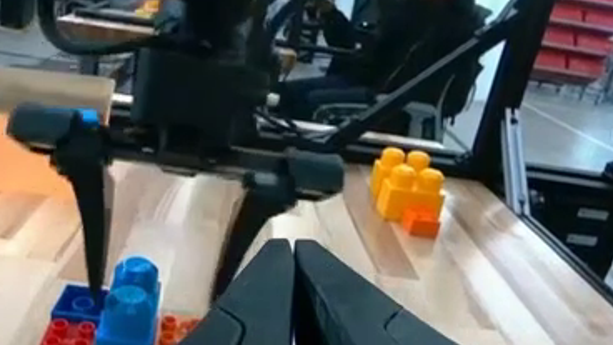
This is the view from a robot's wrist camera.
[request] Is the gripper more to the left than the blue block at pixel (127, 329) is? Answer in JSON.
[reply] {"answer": false}
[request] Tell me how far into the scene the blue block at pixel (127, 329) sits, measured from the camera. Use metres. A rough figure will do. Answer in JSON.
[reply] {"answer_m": 0.30}
